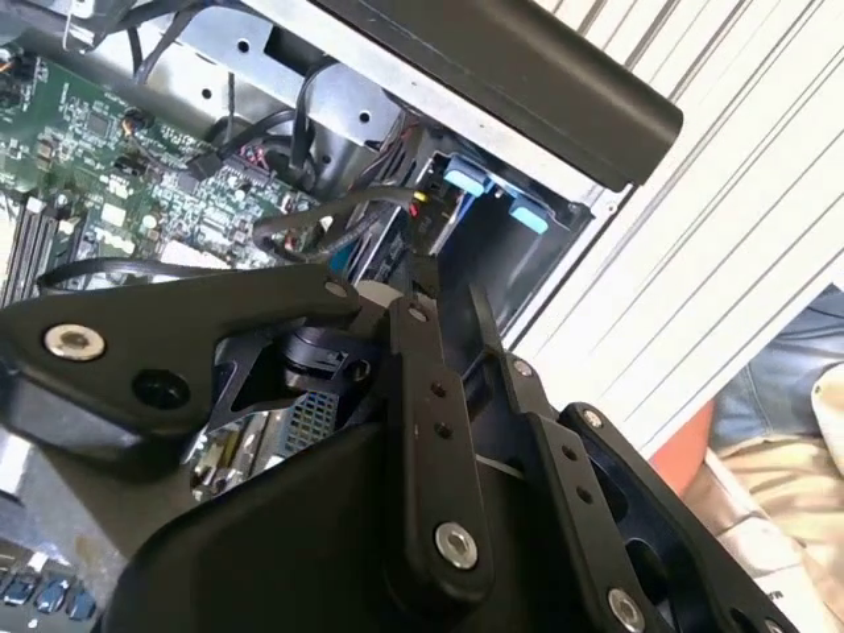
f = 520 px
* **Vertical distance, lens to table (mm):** 358
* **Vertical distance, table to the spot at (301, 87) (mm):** 93
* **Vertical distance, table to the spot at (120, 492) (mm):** 313
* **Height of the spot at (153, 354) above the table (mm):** 297
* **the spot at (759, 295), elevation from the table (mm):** 0
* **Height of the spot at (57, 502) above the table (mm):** 314
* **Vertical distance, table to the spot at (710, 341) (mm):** 0
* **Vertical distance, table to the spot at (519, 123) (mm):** 164
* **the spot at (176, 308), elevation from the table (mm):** 285
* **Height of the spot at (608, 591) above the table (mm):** 320
